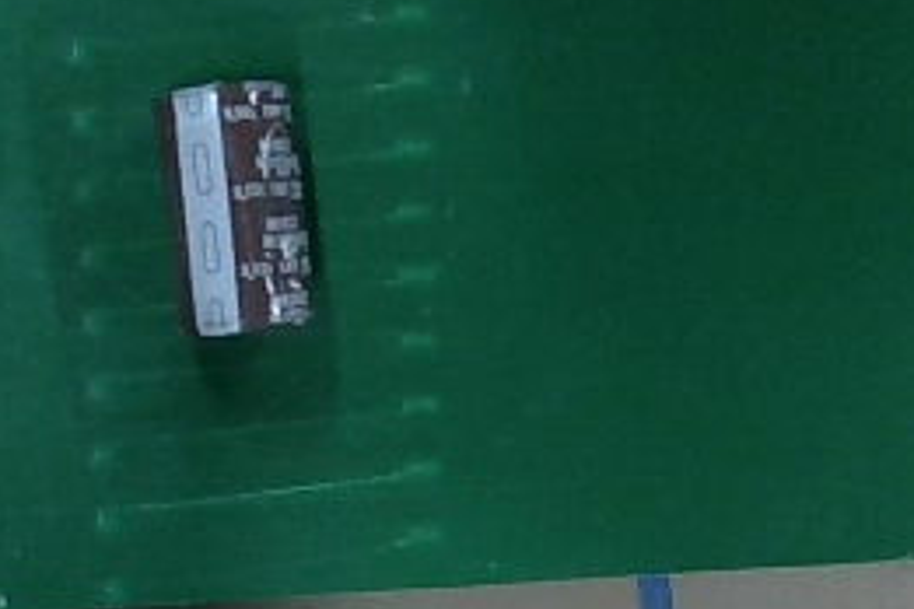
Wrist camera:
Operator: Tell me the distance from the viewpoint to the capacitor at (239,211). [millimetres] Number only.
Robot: 358
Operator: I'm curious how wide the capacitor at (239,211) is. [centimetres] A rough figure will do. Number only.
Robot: 3
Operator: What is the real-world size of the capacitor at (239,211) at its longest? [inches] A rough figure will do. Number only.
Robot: 2
